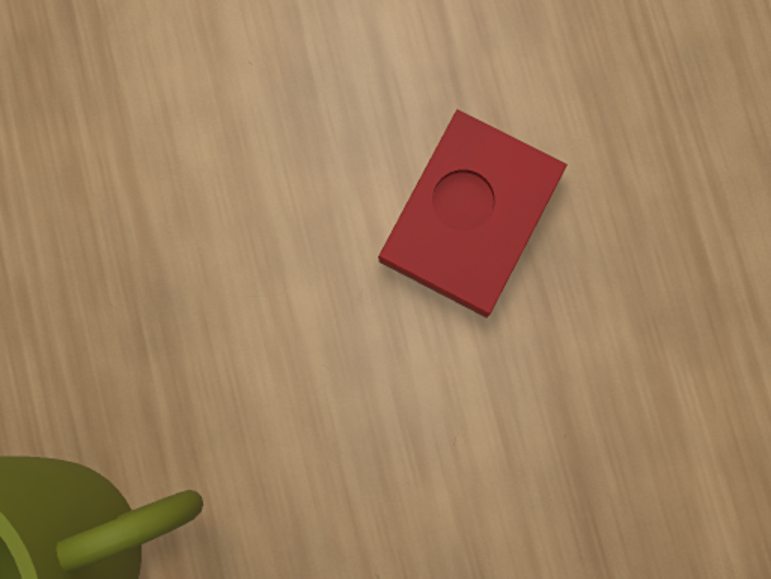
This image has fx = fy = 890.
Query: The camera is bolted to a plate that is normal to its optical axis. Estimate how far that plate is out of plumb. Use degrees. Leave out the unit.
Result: 83
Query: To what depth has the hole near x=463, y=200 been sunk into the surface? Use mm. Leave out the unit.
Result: 5
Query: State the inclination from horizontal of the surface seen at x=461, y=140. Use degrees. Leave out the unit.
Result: 0
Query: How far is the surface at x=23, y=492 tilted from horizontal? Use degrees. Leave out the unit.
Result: 89
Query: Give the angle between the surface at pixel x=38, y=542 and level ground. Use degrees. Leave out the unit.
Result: 90
